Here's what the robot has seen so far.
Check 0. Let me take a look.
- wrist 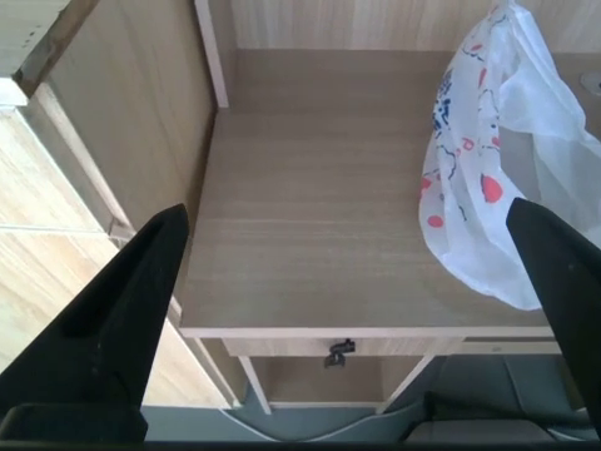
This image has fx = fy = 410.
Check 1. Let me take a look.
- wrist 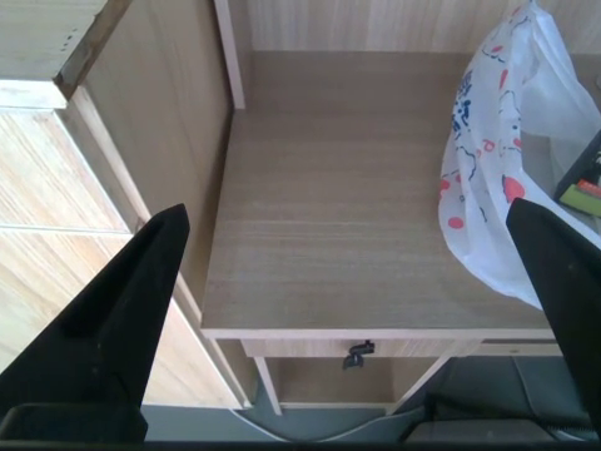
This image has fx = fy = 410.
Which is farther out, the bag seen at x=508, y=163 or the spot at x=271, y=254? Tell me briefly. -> I think the spot at x=271, y=254.
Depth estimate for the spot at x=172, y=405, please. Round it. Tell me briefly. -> Looks like 94 centimeters.
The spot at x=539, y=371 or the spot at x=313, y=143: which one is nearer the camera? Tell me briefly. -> Pretty sure it's the spot at x=313, y=143.
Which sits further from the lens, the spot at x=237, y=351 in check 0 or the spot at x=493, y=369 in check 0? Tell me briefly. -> The spot at x=493, y=369 in check 0 is more distant.
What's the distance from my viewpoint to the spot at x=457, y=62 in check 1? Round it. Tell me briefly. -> 66 centimeters from the camera.
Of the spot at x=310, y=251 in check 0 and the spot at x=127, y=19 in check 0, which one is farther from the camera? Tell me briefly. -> The spot at x=310, y=251 in check 0 sits farther back.
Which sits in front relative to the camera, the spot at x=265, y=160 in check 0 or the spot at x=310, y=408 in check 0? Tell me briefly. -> The spot at x=265, y=160 in check 0 is nearer.
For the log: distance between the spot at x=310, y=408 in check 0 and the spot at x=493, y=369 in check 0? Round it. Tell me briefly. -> Roughly 50 centimeters in a straight line.
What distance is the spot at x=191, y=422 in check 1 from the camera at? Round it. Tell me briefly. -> 100 centimeters.
